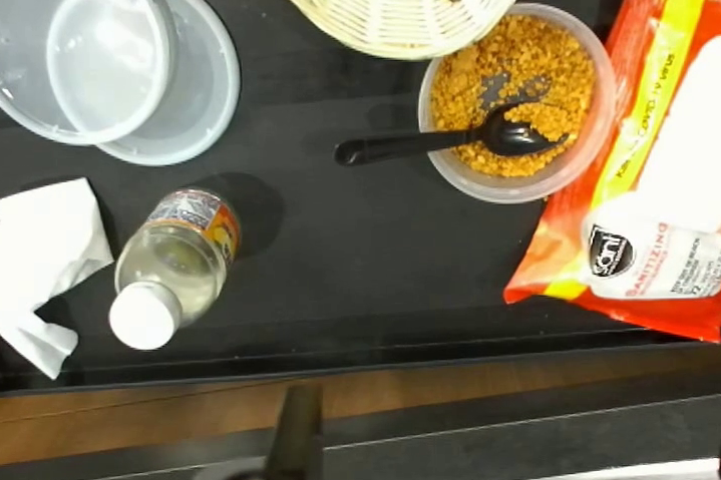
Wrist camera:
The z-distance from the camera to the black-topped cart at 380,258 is 53.1 cm.
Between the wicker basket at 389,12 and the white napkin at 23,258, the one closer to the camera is the wicker basket.
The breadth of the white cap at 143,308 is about 3.5 cm.
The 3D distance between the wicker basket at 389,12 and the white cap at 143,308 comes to 21.6 cm.
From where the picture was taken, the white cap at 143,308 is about 38.6 cm away.
